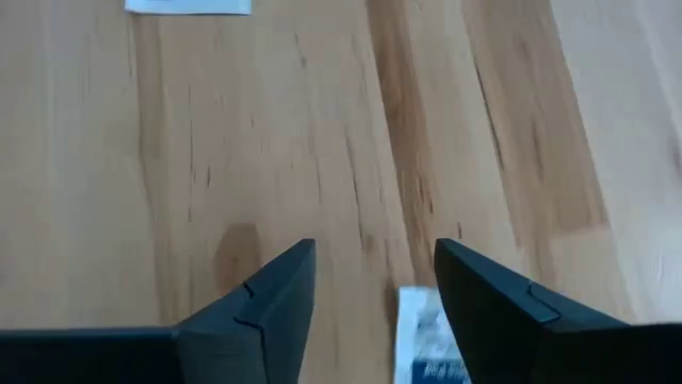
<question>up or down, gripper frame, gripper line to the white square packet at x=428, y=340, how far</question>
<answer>Down by 0.045 m</answer>
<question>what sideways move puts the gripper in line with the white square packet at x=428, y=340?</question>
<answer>Right by 0.021 m</answer>
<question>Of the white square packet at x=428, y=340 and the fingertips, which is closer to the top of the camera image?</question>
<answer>The fingertips</answer>
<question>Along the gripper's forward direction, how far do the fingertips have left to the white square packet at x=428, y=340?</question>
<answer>0.009 m</answer>
